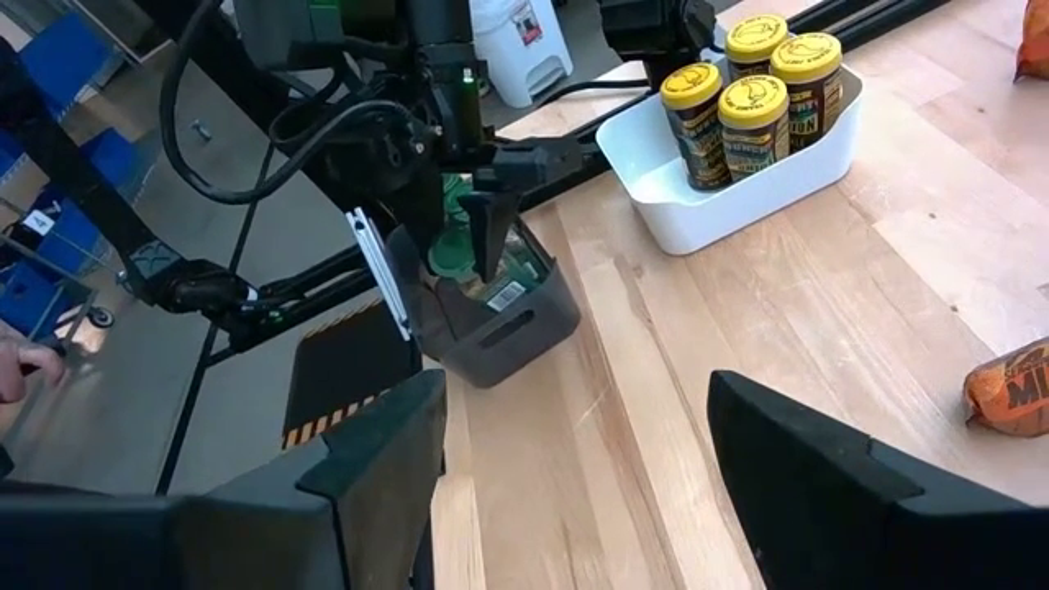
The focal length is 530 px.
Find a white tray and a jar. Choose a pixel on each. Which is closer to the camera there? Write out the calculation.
White tray: pixel (690, 215), depth ≈ 44.1 cm
Jar: pixel (751, 107), depth ≈ 39.3 cm
Comparison: 39.3 < 44.1
Closer: jar
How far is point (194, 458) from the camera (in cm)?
200.6
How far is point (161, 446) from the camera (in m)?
2.145
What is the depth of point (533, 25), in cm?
224.8
